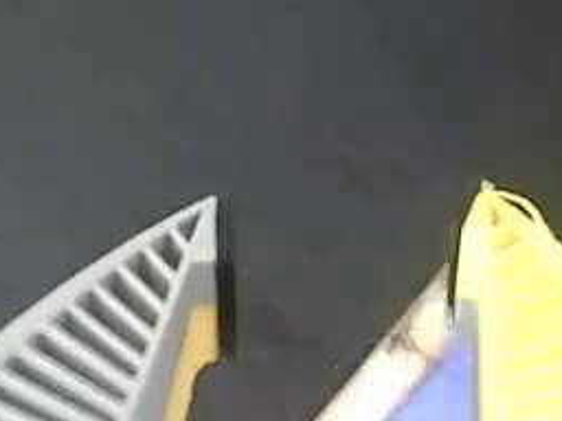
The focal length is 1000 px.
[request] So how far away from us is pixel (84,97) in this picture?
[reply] Its depth is about 0.265 metres.
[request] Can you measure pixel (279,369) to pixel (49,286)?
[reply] Looks like 0.065 metres.
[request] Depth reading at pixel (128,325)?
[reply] Its depth is about 0.106 metres.
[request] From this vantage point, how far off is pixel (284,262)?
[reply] Close to 0.254 metres.
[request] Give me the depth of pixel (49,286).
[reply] Pixel (49,286) sits about 0.269 metres away.
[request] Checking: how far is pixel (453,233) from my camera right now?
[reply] Close to 0.244 metres.
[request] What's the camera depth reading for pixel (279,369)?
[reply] I'd say 0.256 metres.
